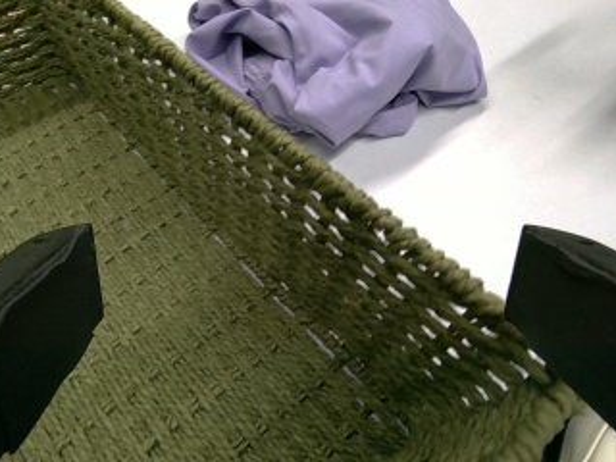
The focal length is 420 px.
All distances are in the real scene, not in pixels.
Straight-line distance, pixel (131, 303) to pixel (572, 143)? -> 33.8 centimeters
Tell me how far into the scene pixel (353, 384) sits, measured from the camera. -> 21.4 centimeters
What's the camera depth reading for pixel (414, 333)? -> 15.6 centimeters
How far is pixel (366, 214) from me, looking through this camera? -> 13.4 centimeters
